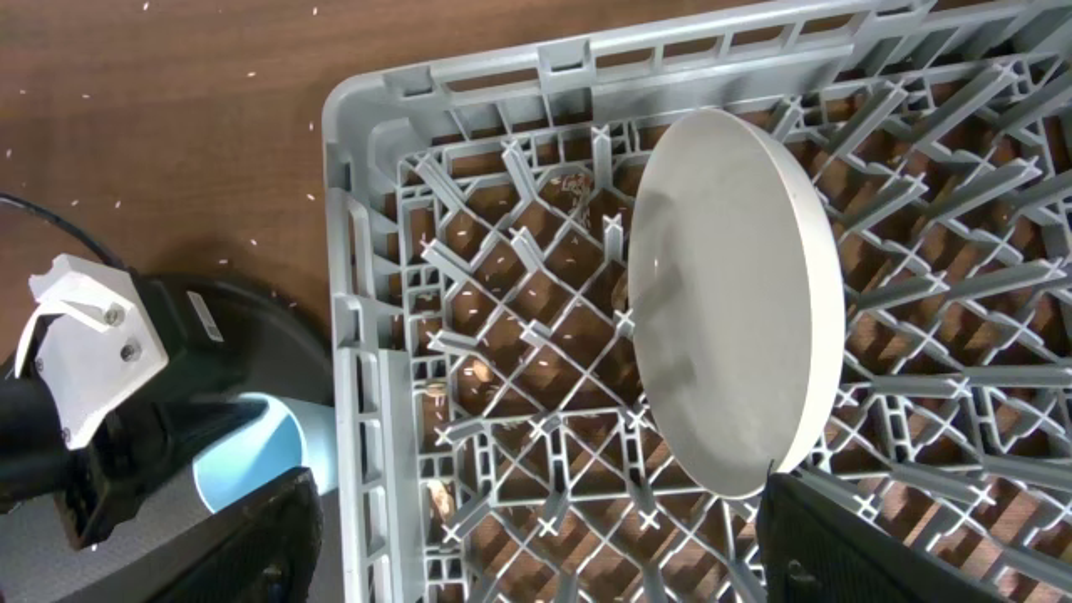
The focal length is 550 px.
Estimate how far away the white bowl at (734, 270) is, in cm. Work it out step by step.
Physical span: about 17.1 cm
Edges: (736, 118), (736, 496)
Span in the image = 496 - 118 = 378 px
Depth = focal length * physical span / span in the image = 550 * 17.1 / 378 = 24.9 cm
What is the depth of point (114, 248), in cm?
45.5
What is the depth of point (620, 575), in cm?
36.2
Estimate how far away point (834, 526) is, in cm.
7.2
